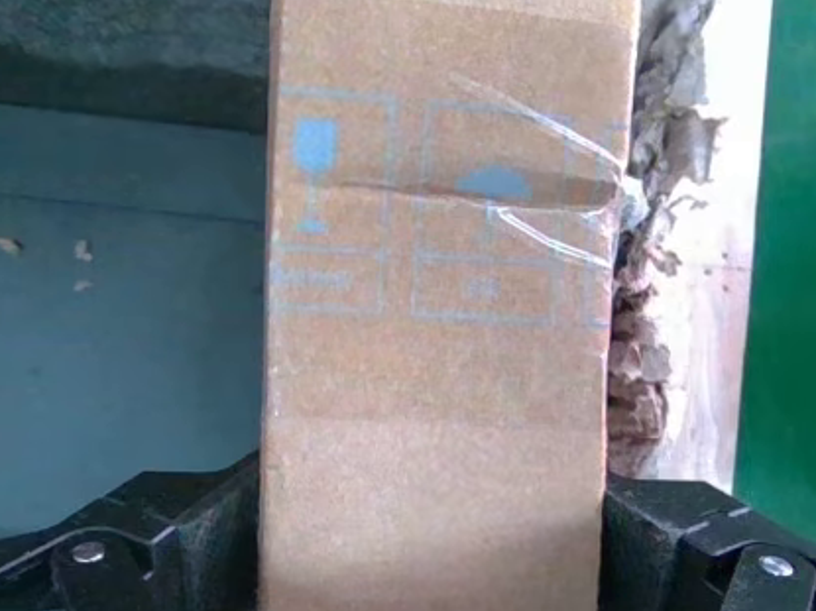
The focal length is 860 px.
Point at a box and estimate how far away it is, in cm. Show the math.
Pixel: (433, 417)
Opposite edges: (264, 365), (604, 374)
Span in the image = √((604 - 264)² + (374 - 365)²) = 340 px
Actual span ≈ 5.0 cm
Distance = focal length × actual span / span in the image = 860 × 5.0 / 340 = 12.6 cm
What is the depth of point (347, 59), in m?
0.120
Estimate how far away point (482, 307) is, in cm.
12.4
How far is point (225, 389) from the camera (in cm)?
40.8
